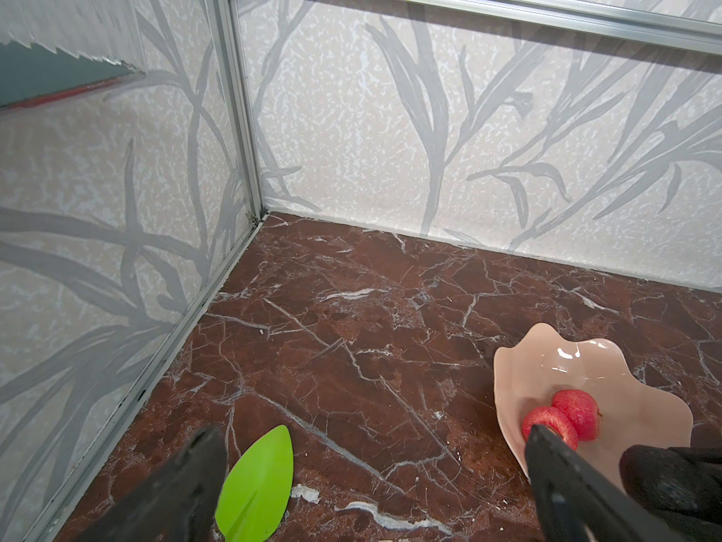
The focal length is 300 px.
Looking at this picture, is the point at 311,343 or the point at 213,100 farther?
the point at 213,100

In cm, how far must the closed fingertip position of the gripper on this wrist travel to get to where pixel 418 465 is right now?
32.2

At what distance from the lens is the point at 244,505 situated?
0.323m

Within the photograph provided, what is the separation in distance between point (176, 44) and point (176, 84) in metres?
0.048

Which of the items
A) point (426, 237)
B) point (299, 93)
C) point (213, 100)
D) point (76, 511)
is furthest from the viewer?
point (426, 237)

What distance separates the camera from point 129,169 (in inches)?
15.56

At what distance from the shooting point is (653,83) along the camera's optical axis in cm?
46.0

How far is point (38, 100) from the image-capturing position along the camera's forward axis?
0.613ft

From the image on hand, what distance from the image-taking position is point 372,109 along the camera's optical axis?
557mm

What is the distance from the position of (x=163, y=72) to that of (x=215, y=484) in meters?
0.505

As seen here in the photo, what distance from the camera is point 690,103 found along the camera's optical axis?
0.466m

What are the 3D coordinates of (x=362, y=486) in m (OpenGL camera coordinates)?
(0.002, -0.228, -0.344)

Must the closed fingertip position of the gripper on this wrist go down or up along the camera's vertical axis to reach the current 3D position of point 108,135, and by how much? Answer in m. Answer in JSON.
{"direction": "up", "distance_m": 0.197}

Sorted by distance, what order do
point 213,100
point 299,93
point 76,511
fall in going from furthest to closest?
point 299,93
point 213,100
point 76,511

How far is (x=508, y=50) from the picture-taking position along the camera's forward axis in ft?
1.536

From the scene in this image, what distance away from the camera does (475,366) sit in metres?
0.458

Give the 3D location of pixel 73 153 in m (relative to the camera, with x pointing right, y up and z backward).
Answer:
(-0.297, 0.114, -0.329)

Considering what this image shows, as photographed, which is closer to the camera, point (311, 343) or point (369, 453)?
point (369, 453)

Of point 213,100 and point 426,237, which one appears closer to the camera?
point 213,100

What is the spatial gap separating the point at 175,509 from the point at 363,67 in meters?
0.585

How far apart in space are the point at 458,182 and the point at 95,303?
60.5 centimetres

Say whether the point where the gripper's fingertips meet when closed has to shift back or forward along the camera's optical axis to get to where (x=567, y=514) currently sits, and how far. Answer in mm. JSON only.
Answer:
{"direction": "back", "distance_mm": 19}

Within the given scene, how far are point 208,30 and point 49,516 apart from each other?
24.75 inches

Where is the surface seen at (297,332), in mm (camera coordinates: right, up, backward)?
(-96, -89, -476)

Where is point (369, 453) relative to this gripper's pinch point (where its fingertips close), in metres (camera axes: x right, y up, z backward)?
(0.008, -0.156, -0.274)

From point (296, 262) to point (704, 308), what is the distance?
0.822 metres

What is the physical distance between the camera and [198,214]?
0.542 meters
